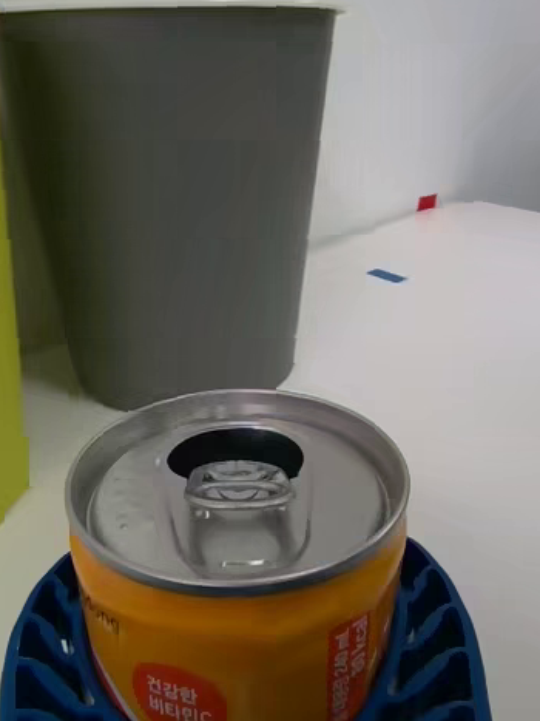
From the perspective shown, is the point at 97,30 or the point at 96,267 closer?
the point at 97,30

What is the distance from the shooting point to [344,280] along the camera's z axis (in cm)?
59.0

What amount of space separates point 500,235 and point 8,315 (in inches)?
23.33

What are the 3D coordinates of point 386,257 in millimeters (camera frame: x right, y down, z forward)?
(124, -111, 648)

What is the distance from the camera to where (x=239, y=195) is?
318mm

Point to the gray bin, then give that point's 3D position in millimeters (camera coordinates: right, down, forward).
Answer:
[167,199], at (-52, -82, 305)

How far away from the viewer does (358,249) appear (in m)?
0.669

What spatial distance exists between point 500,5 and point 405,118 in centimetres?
21.4

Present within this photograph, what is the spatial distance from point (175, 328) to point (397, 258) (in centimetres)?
36.1

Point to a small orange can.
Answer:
[239, 584]

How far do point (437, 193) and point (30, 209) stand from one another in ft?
1.884

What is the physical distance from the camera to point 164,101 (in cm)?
27.5

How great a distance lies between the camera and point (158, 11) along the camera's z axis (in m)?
0.251

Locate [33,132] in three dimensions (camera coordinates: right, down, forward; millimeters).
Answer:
(-121, -117, 301)

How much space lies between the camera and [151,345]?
1.164 feet

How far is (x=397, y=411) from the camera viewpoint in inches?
15.34

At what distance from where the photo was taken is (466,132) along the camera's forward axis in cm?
79.5

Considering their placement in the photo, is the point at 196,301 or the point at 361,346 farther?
the point at 361,346

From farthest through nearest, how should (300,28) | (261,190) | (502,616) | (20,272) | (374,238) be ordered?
1. (374,238)
2. (20,272)
3. (261,190)
4. (300,28)
5. (502,616)
